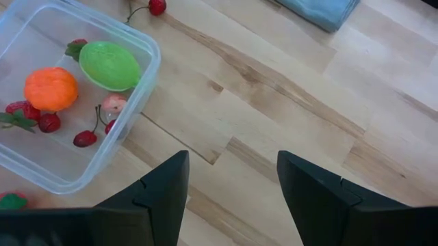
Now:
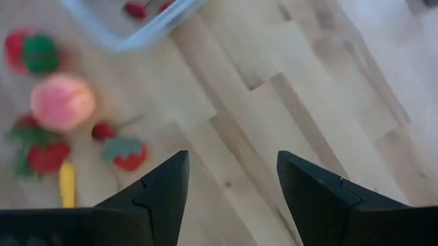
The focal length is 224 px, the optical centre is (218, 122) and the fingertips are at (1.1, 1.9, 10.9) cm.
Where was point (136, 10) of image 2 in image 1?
[85, 140]
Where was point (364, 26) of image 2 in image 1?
[287, 70]
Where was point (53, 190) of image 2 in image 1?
out of view
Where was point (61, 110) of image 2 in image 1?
out of view
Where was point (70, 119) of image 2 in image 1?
out of view
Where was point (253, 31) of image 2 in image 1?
[194, 112]
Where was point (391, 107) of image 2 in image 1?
[340, 125]
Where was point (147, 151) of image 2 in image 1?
out of view
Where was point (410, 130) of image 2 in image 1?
[366, 139]
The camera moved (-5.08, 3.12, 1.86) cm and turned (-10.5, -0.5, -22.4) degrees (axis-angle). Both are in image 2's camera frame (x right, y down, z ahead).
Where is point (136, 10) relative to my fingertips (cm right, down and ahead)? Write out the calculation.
Same point in image 1: (85, 140)
Lens distortion: small
Without the rotation = (85, 140) rotated by (10.5, 0.5, 22.4) degrees = (96, 47)
Disparity in x = 96 - 136 = -40 px
Pixels from centre = 96 - 218 = -122 px
Depth = (focal length * move right - pixels from centre * move ahead) / disparity = (224 * (-5.08) - (-122) * 1.86) / (-40) = (-1137.92 - (-226.92)) / (-40) = -911 / (-40) = 22.8 cm
Right of the camera = (x - centre x) * depth / focal length = (136 - 218) * 22.8 / 224 = -8.3 cm
Down from the camera = (y - centre y) * depth / focal length = (10 - 122) * 22.8 / 224 = -11.4 cm
Offset = (right, down, depth) - fingertips = (-8.3, -11.4, 22.8) - (1.1, 1.9, 10.9) = (-9.4, -13.3, 11.9) cm
If I closed now, would that point be between the fingertips? no
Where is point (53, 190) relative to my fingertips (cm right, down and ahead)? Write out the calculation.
Same point in image 1: out of view, so can't triangulate
Estimated depth ≈ 24.0 cm
Right of the camera ≈ -17.8 cm
Down from the camera ≈ 7.4 cm
Offset = (right, down, depth) - fingertips = (-17.8, 7.4, 24.0) - (1.1, 1.9, 10.9) = (-18.9, 5.5, 13.1) cm
If I closed now, would that point be between the fingertips? no
